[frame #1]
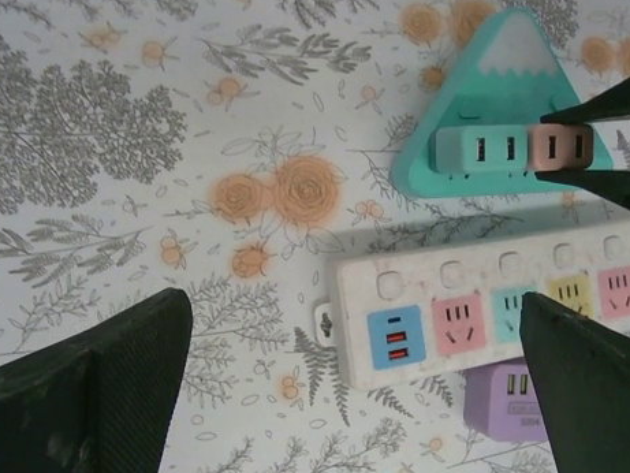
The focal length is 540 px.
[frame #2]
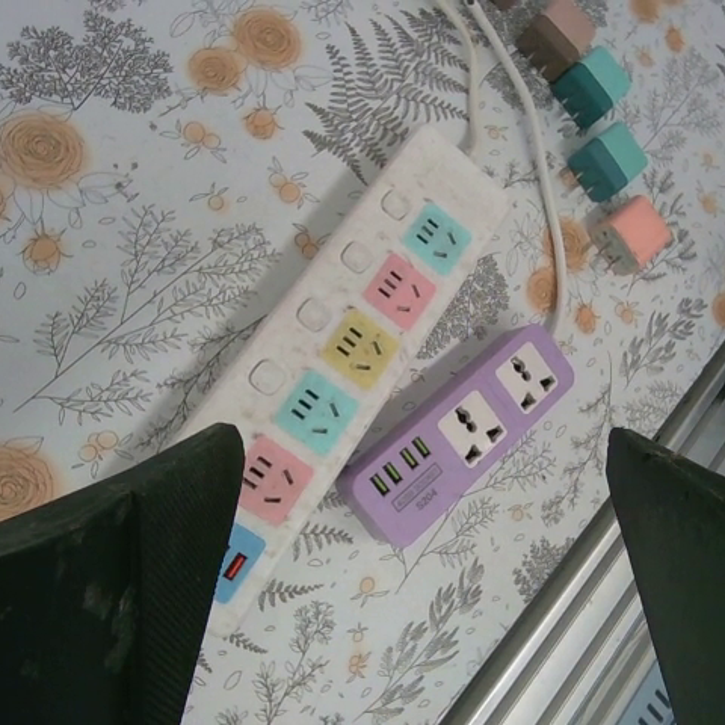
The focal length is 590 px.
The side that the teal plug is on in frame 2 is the right.
